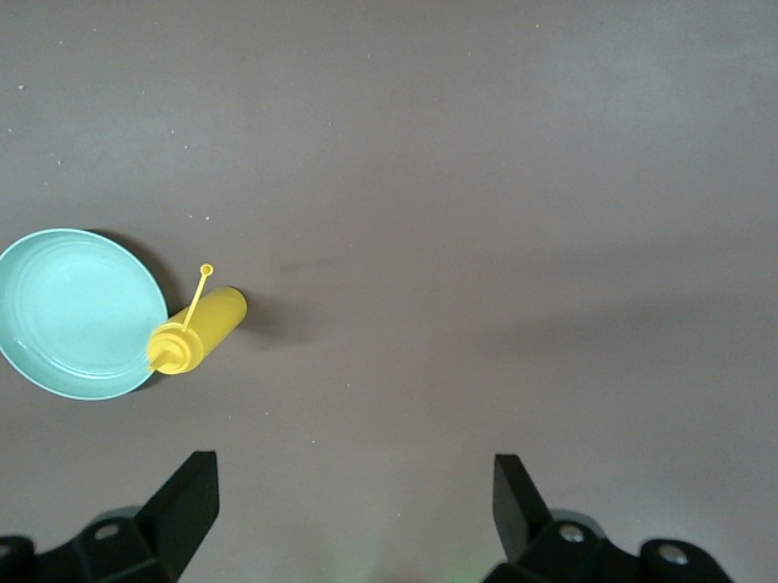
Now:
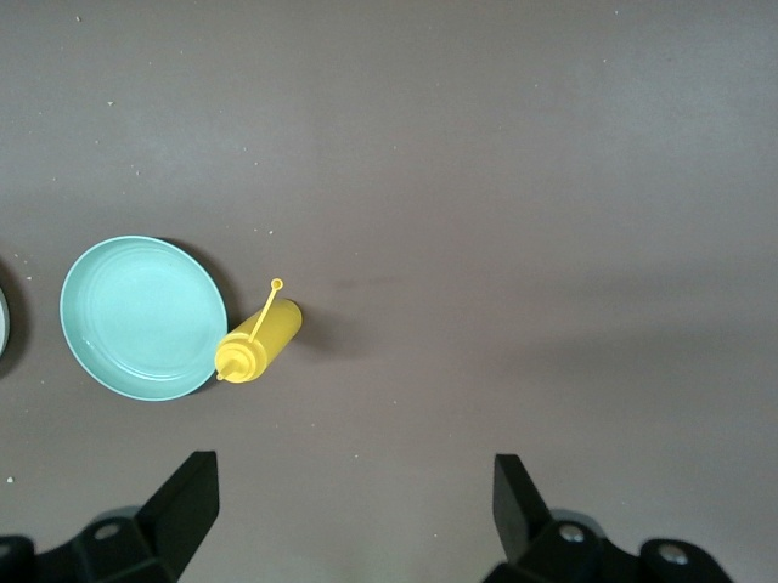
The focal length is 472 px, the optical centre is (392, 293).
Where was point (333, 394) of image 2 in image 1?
[285, 380]
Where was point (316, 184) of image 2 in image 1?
[251, 165]
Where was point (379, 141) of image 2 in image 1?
[313, 118]
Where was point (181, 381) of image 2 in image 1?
[125, 378]
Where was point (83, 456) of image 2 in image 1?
[27, 462]
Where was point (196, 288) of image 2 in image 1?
[132, 280]
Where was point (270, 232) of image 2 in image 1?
[206, 218]
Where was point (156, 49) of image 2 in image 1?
[65, 26]
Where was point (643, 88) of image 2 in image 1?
[577, 52]
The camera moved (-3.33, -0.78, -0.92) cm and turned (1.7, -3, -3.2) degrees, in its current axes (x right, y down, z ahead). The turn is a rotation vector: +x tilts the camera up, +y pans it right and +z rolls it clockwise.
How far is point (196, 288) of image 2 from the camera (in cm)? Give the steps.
In image 1: (132, 280)
Lens distortion: small
Corrected for the turn = (132, 280) rotated by (-1.7, 3, 3.2) degrees = (164, 281)
Parallax in x = 164 - 196 = -32 px
Pixels from centre = 164 - 392 = -228 px
Depth = (focal length × move right - pixels from centre × move ahead) / parallax = (472 × (-3.33) - (-228) × (-0.92)) / (-32) = (-1571.76 - 209.76) / (-32) = -1781.52 / (-32) = 55.7 cm
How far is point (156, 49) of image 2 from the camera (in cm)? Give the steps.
In image 1: (65, 26)
Lens distortion: small
Corrected for the turn = (65, 26) rotated by (-1.7, 3, 3.2) degrees = (119, 36)
Parallax in x = 119 - 156 = -37 px
Pixels from centre = 119 - 392 = -273 px
Depth = (focal length × move right - pixels from centre × move ahead) / parallax = (472 × (-3.33) - (-273) × (-0.92)) / (-37) = (-1571.76 - 251.16) / (-37) = -1822.92 / (-37) = 49.3 cm
